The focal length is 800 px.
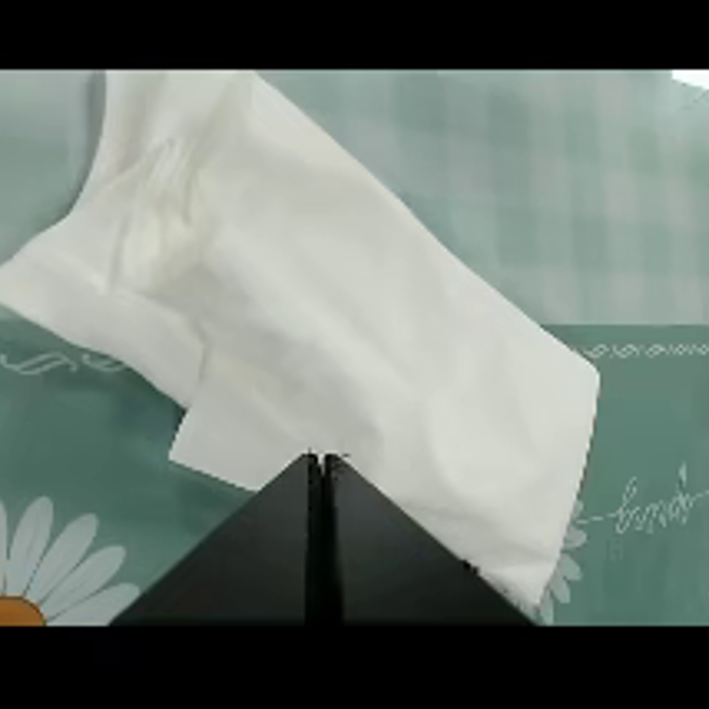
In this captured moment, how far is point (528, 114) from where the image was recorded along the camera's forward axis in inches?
20.94

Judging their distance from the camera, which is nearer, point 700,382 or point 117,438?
point 117,438

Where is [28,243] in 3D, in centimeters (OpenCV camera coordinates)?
(-13.8, -4.7, 33.3)

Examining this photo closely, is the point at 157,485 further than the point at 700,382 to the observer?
No

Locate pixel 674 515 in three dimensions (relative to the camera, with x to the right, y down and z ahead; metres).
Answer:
(0.236, 0.119, 0.594)

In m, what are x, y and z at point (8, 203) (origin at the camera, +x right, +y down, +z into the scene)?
(-0.145, -0.063, 0.330)

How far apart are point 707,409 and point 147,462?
1.506 feet

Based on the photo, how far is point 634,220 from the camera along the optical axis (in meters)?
0.59

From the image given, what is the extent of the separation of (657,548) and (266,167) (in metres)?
0.40

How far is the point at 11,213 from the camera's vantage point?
0.33 meters

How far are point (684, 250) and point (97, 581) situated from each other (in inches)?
19.72

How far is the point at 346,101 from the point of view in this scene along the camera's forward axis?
44.2cm

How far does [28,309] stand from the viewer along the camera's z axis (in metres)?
0.33

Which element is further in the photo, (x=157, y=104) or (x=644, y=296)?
(x=644, y=296)

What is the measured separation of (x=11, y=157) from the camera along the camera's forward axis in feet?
1.09

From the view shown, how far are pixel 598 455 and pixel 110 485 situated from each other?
33.9 centimetres

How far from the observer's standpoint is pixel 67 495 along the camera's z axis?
33.4 cm

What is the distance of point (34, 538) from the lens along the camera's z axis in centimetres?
32.4

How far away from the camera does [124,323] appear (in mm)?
343

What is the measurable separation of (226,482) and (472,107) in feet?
0.92

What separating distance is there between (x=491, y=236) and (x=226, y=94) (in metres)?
0.19
